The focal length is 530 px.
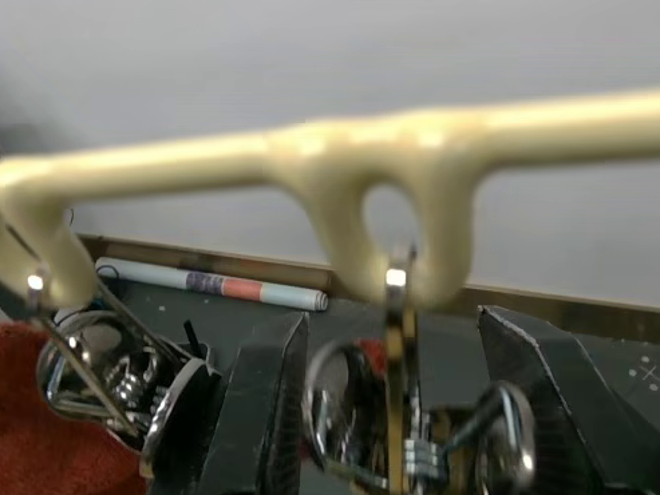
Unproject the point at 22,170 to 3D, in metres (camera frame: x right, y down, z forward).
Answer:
(-0.043, -0.011, 0.074)

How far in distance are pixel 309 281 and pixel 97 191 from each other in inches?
42.29

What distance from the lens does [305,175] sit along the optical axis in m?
0.070

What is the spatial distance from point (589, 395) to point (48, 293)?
8.3cm

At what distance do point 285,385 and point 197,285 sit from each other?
1.173 m

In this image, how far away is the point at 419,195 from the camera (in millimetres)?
69

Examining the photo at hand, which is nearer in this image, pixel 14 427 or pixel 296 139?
pixel 296 139

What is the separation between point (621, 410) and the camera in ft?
0.216

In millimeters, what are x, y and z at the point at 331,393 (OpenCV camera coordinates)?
(0, 26, 91)

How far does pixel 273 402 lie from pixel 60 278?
0.041m

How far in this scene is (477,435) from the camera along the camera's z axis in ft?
0.261

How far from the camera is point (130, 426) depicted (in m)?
0.092

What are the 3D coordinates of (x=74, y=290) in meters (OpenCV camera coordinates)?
(-0.041, 0.007, 0.085)

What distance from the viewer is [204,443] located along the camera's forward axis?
0.066 meters

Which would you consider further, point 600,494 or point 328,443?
point 328,443

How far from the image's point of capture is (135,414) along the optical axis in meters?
0.091

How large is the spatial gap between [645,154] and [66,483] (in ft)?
0.366

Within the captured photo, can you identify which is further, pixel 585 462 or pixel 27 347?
pixel 27 347

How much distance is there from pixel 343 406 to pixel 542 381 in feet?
0.113

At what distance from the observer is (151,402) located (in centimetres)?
9.0

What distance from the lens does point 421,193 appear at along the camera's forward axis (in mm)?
69
